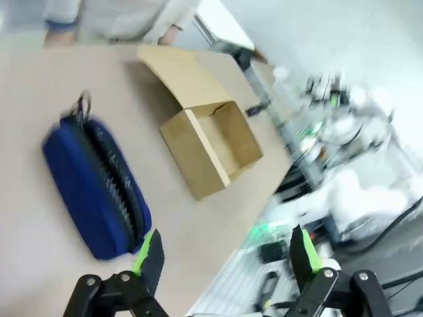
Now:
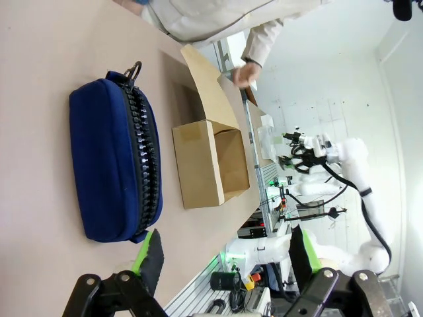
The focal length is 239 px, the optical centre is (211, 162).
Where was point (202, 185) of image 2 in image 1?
[204, 174]
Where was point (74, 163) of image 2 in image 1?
[65, 202]
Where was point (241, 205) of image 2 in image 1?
[266, 173]
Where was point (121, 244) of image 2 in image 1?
[135, 256]
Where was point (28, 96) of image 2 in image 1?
[8, 163]
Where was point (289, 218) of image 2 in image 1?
[332, 165]
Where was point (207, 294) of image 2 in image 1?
[257, 269]
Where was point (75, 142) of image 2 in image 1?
[59, 184]
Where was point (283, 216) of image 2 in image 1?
[325, 166]
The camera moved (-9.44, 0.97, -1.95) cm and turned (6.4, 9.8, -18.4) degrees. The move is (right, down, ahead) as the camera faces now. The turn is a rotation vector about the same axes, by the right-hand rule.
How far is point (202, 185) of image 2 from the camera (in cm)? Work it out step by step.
In image 1: (204, 174)
Lens distortion: small
With the camera's turn undone = (204, 174) rotated by (-6.4, -9.8, 18.4) degrees = (155, 192)
Parallax in x = 155 - 202 = -47 px
Pixels from centre = 155 - 211 = -56 px
Depth = (focal length * move right - pixels from centre * move ahead) / parallax = (239 * (-9.44) - (-56) * (-1.95)) / (-47) = (-2256.16 - 109.2) / (-47) = -2365.36 / (-47) = 50.3 cm
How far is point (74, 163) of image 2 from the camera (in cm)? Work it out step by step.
In image 1: (65, 202)
Lens distortion: too large to triangulate
Estimated depth ≈ 27.2 cm
